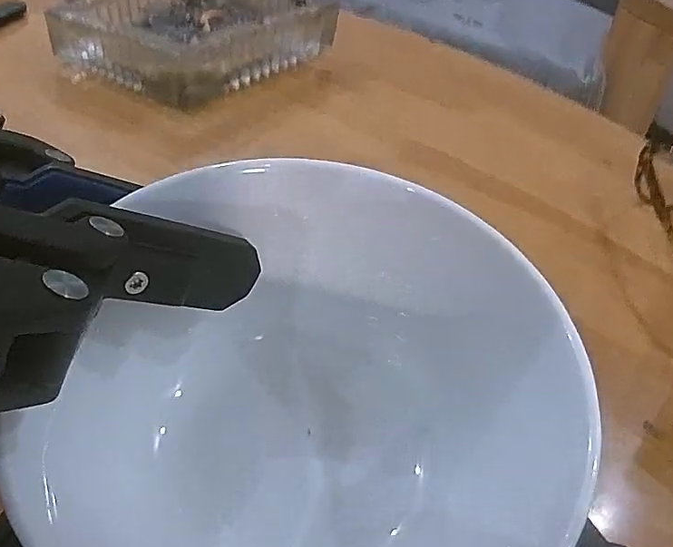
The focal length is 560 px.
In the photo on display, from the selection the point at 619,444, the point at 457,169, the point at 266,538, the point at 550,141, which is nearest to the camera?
the point at 266,538

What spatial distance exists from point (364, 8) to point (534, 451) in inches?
36.15

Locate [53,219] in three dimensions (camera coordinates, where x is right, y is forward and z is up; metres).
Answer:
(-0.047, 0.085, 0.010)

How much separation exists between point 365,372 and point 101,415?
70 mm

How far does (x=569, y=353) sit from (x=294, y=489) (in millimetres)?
72

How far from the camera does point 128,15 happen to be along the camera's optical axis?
36.9cm

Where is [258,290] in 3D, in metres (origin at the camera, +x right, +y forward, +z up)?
(-0.021, 0.148, -0.005)

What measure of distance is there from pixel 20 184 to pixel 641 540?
0.220m

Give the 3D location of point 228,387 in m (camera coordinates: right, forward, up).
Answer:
(-0.028, 0.139, -0.029)

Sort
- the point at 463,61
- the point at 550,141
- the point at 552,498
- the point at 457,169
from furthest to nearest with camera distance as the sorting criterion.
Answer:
the point at 463,61 > the point at 550,141 > the point at 457,169 > the point at 552,498

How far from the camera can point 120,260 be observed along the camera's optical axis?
9.5 centimetres

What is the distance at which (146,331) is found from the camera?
0.127 m

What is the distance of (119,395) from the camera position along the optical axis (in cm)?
11.6

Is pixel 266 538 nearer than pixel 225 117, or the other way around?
pixel 266 538

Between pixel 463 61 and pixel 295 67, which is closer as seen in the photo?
pixel 295 67

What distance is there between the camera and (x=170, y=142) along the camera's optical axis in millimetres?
285

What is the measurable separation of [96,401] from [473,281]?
3.60 inches

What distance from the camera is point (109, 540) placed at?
0.285 ft

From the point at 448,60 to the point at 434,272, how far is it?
1.100 ft

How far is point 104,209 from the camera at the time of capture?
10.2 cm

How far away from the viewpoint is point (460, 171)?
302mm

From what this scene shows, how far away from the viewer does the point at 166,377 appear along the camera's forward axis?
130 millimetres

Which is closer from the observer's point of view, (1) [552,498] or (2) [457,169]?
(1) [552,498]
